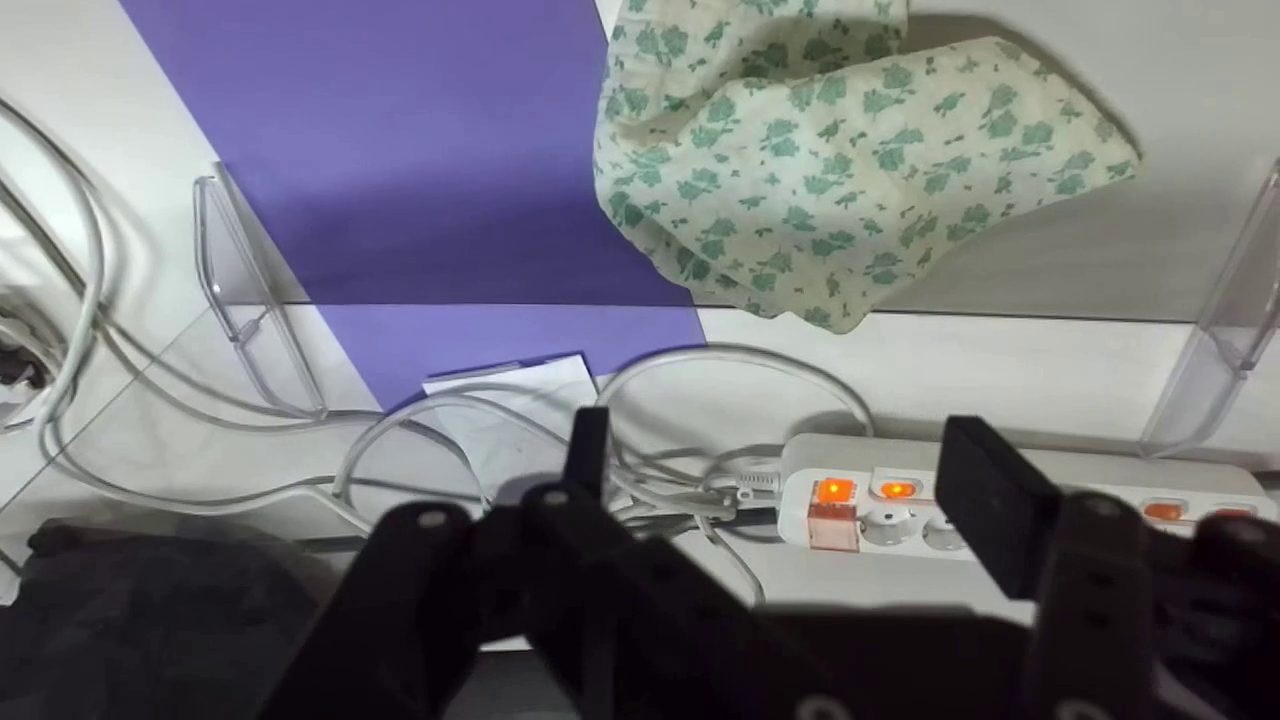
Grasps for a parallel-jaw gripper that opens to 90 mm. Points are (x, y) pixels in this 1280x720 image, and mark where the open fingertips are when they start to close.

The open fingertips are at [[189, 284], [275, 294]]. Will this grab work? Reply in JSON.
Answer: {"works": true}

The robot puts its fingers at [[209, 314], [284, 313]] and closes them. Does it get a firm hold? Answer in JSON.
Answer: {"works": true}

